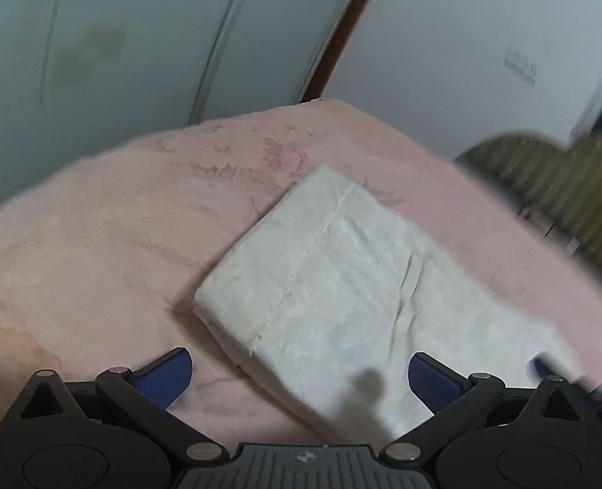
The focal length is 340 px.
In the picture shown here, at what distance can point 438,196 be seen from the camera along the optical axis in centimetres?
53.8

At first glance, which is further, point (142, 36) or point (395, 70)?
point (395, 70)

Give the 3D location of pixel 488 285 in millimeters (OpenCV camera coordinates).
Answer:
(245, 50, 391)

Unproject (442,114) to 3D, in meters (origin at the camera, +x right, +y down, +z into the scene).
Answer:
(0.648, -0.616, 1.392)

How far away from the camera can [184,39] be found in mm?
645

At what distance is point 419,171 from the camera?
0.592 m

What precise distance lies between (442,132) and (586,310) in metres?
1.093

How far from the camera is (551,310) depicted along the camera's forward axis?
44.5cm

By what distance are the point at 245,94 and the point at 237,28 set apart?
0.982 feet

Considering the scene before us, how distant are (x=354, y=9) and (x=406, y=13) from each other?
243mm

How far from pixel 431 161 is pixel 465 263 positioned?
37.0 centimetres

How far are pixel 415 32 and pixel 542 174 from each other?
0.874 metres

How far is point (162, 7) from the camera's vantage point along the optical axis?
0.515m

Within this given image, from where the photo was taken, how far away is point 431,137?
1.461 meters

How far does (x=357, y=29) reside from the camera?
1.379 meters

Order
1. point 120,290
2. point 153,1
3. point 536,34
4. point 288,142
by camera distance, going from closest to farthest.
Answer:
point 120,290, point 288,142, point 153,1, point 536,34

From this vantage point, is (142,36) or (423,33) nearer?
(142,36)

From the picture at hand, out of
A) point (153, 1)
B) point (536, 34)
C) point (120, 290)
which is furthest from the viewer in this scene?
point (536, 34)

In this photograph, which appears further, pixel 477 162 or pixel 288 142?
pixel 477 162

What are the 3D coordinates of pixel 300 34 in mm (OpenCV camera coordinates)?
(-4, -822, 1140)

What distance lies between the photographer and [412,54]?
52.60 inches

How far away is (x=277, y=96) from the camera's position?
51.77 inches

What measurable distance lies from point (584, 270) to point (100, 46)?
1.989 m
